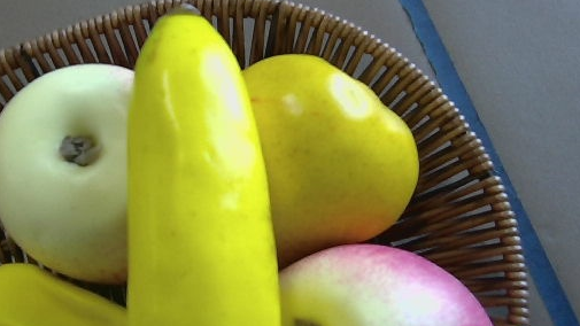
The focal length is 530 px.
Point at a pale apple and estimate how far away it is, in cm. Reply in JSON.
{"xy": [59, 136], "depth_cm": 17.3}
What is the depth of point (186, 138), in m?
0.138
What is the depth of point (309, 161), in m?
0.166
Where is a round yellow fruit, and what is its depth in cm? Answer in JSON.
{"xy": [340, 152], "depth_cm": 16.6}
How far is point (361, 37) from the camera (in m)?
0.211
